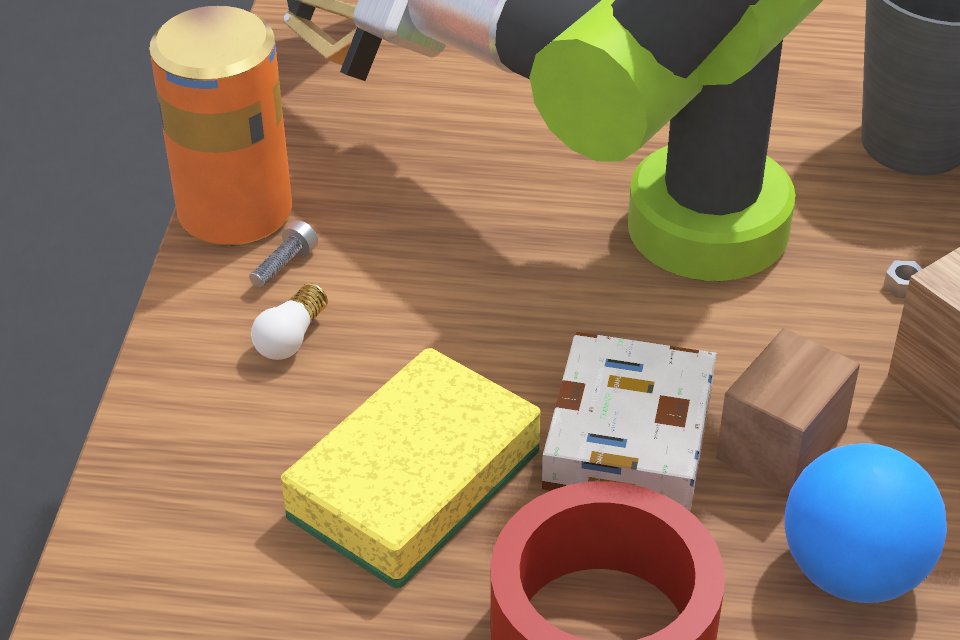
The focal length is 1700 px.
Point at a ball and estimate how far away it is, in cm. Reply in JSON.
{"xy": [865, 523], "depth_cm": 73.3}
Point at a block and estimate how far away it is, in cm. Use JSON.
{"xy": [786, 410], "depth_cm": 80.1}
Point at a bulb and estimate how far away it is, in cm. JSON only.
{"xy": [287, 323], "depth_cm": 87.9}
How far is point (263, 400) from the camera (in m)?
0.87
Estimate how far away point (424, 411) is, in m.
0.82
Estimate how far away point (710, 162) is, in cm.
90.1
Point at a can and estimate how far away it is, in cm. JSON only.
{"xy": [223, 124], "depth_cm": 89.8}
